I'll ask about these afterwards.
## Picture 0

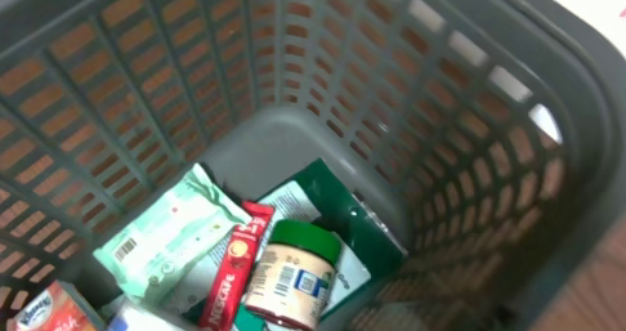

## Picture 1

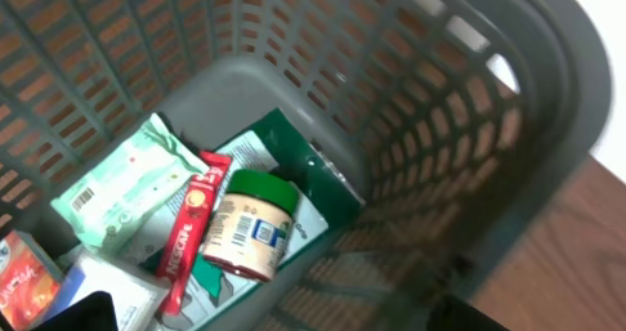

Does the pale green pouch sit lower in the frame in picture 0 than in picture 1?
yes
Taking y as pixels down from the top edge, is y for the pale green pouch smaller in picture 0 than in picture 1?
no
